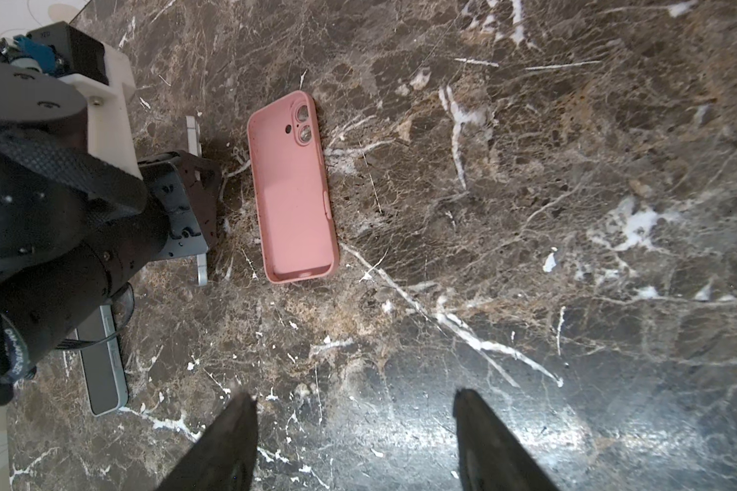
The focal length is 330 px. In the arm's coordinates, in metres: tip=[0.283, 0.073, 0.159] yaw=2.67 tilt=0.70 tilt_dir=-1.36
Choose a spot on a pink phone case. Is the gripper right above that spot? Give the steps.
Pink phone case: pixel (295, 219)
Where the gripper would land: (459, 314)
Gap right in the picture ≈ -0.139 m
Gap up in the picture ≈ 0.064 m
Picture right, in the arm's axes = (cos(yaw), sin(yaw)) = (cos(2.67), sin(2.67)) = (-0.891, 0.454)
Picture up, in the arm's axes = (-sin(yaw), cos(yaw)) = (-0.454, -0.891)
Move = gap right · picture right + gap up · picture up = -0.139 · (-0.891, 0.454) + 0.064 · (-0.454, -0.891) = (0.095, -0.120) m
Goal = tip + move = (0.283, 0.073) + (0.095, -0.120) = (0.378, -0.047) m
Distance to move = √(0.095² + (-0.120)²) = 0.153 m
Lined up (within 0.02 m)? 0.153 ≥ 0.02, so no
